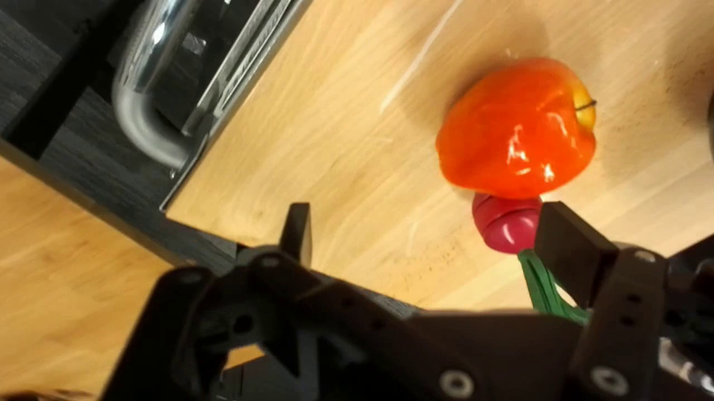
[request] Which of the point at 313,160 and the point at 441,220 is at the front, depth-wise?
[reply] the point at 313,160
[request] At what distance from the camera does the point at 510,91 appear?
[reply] 22.3 cm
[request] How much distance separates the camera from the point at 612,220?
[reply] 35.1 cm
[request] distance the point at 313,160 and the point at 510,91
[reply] 12.9 cm
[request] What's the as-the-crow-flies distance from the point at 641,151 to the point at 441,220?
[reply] 15.3 cm
